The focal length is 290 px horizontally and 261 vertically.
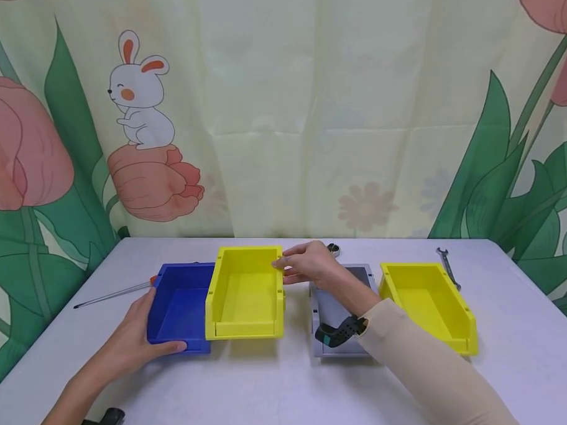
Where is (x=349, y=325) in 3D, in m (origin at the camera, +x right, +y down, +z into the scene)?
(0.092, 0.174, 0.403)

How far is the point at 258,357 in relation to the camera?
50.7 cm

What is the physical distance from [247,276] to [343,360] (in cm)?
24.5

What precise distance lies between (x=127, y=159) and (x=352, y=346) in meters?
0.633

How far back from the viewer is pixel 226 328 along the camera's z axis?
46.1 centimetres

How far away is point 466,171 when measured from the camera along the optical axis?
26.06 inches

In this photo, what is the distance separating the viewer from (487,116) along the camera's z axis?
592 mm

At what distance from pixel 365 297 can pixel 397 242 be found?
41.6cm

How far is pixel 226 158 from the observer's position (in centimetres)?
65.7

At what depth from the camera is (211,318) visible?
0.466 metres

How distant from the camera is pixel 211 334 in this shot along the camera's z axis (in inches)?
18.15

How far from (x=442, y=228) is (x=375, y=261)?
223mm

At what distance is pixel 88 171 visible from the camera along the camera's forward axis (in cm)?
70.4

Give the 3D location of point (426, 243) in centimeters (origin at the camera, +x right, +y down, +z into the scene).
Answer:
(37.9, 9.2, 76.1)

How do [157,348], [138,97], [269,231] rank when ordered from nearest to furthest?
[157,348] < [138,97] < [269,231]

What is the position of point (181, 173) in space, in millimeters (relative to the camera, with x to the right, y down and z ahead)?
(-249, -107, 713)

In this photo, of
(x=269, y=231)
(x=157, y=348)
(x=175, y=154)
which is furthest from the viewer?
(x=269, y=231)

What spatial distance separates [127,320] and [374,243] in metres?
0.589

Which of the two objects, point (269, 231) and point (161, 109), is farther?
point (269, 231)

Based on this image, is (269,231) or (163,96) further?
(269,231)

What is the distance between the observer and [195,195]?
0.756 m

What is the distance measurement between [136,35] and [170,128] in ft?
0.626
